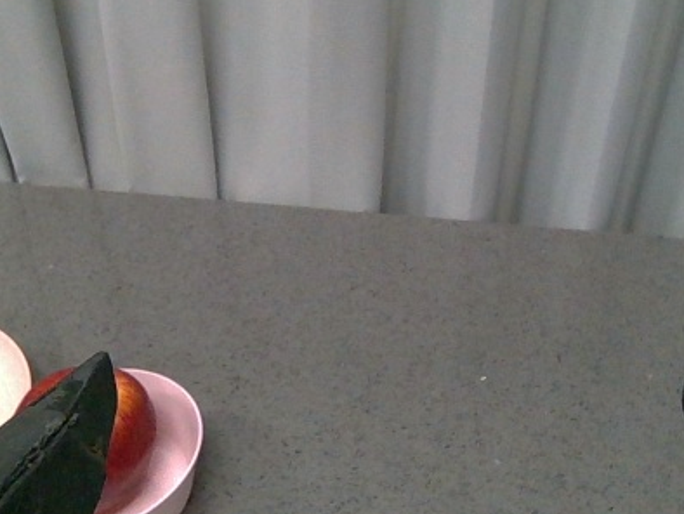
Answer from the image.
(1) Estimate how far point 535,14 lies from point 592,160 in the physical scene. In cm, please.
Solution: 15.2 centimetres
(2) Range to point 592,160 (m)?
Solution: 0.672 metres
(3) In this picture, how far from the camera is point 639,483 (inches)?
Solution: 17.3 inches
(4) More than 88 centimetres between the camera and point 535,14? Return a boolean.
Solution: false
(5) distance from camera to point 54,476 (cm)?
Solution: 8.2 centimetres
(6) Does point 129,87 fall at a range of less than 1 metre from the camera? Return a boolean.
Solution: true
